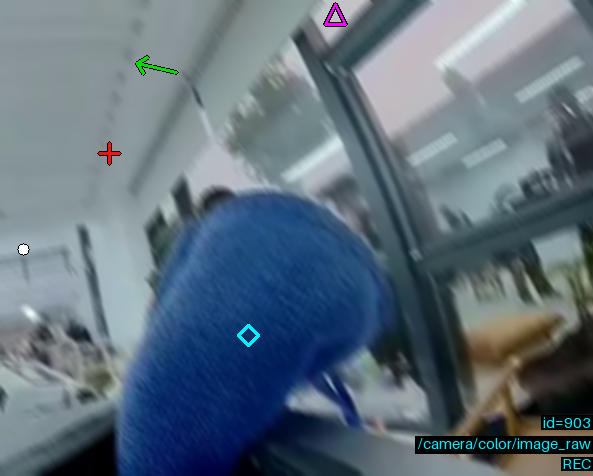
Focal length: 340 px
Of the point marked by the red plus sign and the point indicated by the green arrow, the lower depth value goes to the point indicated by the green arrow.
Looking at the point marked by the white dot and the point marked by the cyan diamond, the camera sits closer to the point marked by the cyan diamond.
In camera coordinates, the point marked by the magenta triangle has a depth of 4.1 ft.
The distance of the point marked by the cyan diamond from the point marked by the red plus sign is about 10.3 ft.
